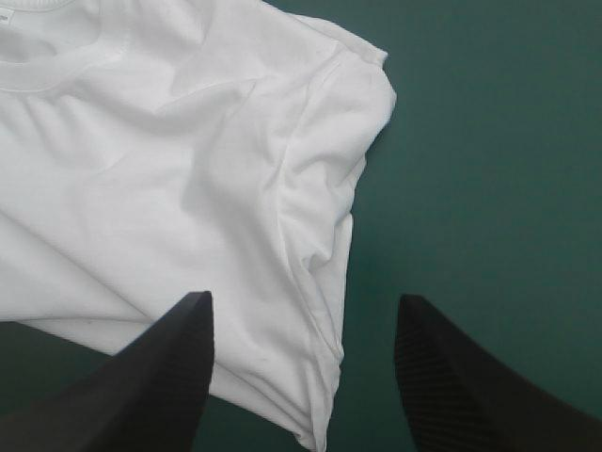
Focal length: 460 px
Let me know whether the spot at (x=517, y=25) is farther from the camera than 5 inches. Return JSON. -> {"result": true}
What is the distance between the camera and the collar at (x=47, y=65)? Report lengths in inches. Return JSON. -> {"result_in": 13.2}
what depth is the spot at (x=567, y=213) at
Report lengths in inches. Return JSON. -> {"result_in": 12.0}
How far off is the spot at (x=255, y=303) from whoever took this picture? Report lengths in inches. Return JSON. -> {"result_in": 12.6}
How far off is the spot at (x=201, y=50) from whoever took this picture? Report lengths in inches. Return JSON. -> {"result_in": 12.8}
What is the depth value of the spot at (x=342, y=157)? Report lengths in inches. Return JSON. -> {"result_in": 12.0}
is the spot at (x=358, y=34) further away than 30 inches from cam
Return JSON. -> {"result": false}
